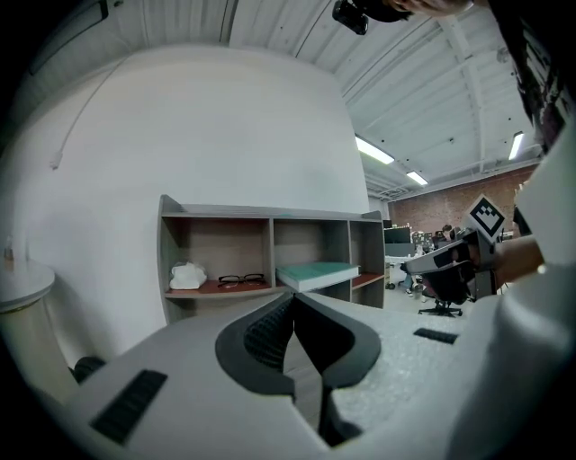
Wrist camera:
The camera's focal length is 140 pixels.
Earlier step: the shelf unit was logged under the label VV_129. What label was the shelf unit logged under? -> The shelf unit was logged under the label VV_129.
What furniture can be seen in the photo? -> A shelf unit, a round-topped table, and an office chair.
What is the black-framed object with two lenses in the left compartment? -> It is a pair of glasses.
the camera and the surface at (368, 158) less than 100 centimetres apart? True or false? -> false
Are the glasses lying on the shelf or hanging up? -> The glasses are lying on the shelf.
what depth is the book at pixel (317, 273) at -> 38.3 centimetres
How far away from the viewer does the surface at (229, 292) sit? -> 32.6 centimetres
